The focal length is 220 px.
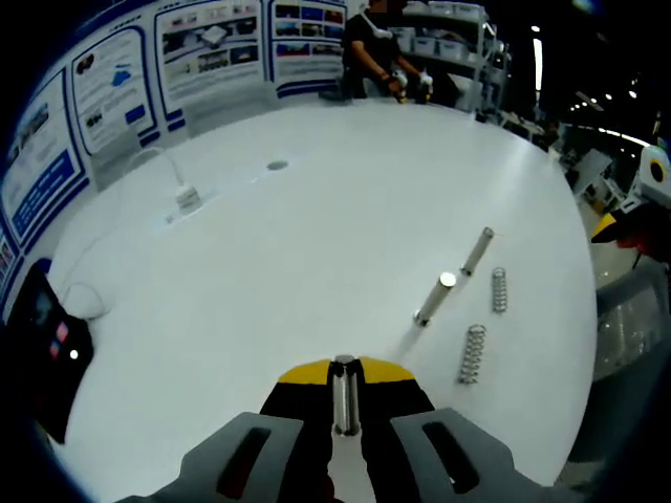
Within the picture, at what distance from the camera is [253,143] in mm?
482

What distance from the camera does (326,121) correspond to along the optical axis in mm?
615

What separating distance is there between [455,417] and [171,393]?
20.3cm

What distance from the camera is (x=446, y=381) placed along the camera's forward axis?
0.139 meters

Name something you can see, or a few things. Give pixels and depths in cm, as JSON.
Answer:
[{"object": "standing pins", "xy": [434, 300], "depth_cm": 14.8}]

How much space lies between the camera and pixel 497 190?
348 mm

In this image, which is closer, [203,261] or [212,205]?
[203,261]

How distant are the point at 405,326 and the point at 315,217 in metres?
0.166

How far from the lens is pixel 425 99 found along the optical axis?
112.6 centimetres

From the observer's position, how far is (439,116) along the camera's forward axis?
2.770 ft

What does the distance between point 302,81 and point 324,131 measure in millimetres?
1919

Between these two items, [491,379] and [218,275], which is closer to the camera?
[491,379]

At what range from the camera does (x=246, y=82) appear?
138.7 cm

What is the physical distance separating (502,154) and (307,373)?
2.721 feet

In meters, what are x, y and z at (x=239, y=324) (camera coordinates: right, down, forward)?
(-0.086, 0.058, 0.172)

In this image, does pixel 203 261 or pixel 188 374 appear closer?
pixel 188 374

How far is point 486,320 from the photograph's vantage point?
0.566ft

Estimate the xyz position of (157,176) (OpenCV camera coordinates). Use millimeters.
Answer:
(-471, -209, 407)
